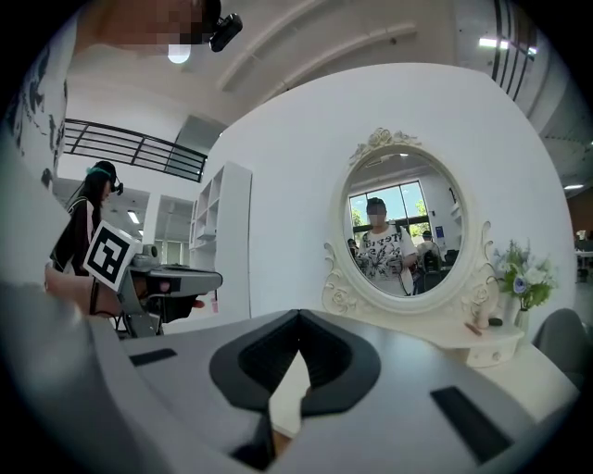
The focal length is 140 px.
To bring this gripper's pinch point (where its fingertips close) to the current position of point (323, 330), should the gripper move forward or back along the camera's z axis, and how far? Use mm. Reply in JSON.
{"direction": "back", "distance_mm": 31}

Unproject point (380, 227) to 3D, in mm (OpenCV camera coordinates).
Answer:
(320, -47, 496)

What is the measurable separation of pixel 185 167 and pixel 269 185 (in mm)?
3296

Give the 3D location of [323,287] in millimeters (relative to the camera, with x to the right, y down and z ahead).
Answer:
(114, 210, 587)

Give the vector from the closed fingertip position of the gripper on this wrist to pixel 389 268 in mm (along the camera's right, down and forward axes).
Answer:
(345, 55, 349)

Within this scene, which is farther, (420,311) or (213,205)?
(213,205)

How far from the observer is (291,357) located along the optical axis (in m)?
0.088

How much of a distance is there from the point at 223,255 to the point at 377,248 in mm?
905

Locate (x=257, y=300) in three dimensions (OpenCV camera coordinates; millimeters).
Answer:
(-281, 423, 906)

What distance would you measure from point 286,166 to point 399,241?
763 millimetres

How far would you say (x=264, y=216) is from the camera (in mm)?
932

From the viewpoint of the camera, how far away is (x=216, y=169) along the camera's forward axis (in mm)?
1928

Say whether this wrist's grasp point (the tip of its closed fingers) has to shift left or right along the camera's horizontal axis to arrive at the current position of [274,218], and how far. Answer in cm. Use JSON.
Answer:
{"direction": "left", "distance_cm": 13.6}

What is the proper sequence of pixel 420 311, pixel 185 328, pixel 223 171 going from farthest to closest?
pixel 223 171
pixel 185 328
pixel 420 311

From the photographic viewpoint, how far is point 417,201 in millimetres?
415

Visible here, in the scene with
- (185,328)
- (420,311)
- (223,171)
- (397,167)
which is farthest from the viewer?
(223,171)

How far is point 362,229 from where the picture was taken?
53.2cm

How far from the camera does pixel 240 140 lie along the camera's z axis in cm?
148.7

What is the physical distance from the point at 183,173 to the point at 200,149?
1131mm

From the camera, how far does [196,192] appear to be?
2617 mm

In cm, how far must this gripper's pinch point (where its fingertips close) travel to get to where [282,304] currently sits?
71.7

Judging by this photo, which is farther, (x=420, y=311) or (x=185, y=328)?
(x=185, y=328)

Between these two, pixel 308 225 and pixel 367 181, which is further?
pixel 308 225

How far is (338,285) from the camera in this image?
533mm

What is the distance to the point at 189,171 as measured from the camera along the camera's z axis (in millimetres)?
2639

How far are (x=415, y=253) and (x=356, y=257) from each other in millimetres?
222

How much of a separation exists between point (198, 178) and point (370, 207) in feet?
11.914
